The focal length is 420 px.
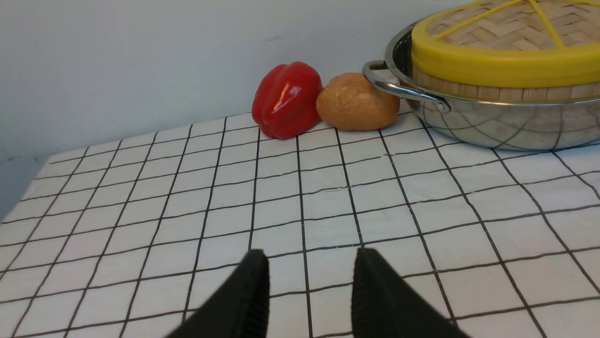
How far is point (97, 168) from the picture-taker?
509mm

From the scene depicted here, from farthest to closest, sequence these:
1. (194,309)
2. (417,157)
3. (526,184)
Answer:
1. (417,157)
2. (526,184)
3. (194,309)

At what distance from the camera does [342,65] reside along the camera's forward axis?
1.762 ft

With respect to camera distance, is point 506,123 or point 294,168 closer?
point 506,123

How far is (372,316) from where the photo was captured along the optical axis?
93 millimetres

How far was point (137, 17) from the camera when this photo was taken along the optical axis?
18.98 inches

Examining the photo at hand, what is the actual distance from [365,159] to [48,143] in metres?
0.421

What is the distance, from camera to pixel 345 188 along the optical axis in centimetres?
39.1

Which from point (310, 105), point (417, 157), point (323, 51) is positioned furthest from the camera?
point (323, 51)

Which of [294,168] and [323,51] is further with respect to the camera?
[323,51]

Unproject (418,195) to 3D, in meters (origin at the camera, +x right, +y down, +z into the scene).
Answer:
(0.100, 0.019, 0.364)

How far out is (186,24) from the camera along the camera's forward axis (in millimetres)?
492

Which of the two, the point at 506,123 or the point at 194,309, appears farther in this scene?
the point at 506,123

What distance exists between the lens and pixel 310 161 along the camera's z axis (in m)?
0.438

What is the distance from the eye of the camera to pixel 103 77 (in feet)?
1.695

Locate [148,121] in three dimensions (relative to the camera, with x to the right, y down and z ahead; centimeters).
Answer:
(-20.1, -6.9, 55.5)

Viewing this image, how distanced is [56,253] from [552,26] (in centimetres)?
47.9

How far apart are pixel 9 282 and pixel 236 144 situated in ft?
0.833

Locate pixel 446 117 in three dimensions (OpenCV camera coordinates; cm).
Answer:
(13.0, -5.1, 38.2)

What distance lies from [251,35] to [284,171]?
0.183 metres

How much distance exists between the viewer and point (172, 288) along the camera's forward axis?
1.088 feet

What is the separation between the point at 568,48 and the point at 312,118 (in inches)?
9.87

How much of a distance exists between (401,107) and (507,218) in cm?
20.4
